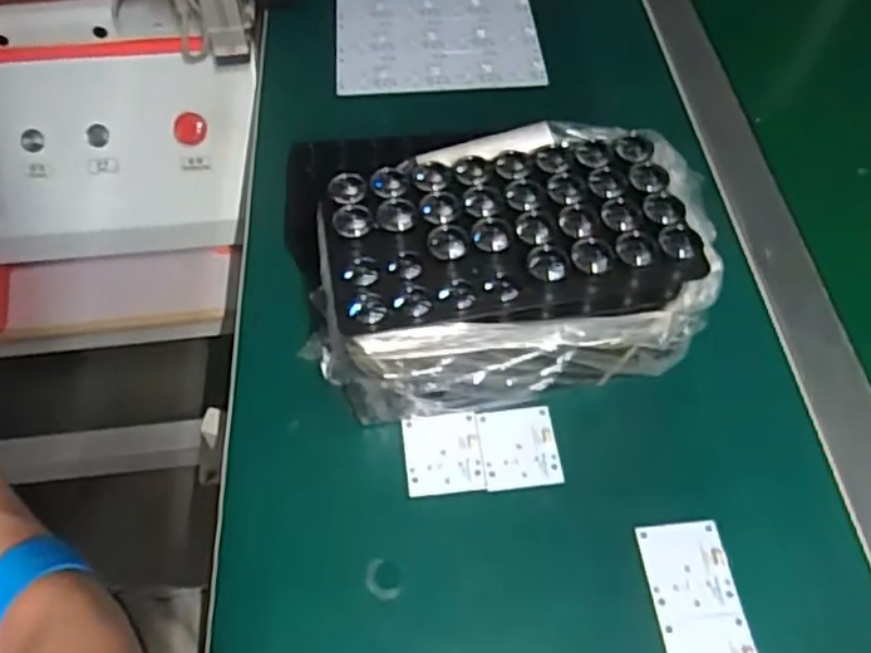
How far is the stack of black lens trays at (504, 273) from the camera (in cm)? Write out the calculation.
Edge pixels: (293, 262), (713, 224)
Actual size ≈ 25.0 cm
Size in the image = √((713 − 293)² + (262 − 224)²) = 422 px
Focal length ≈ 790 px
Distance from the camera = focal length × actual size / size in the image = 790 × 25.0 / 422 = 46.8 cm
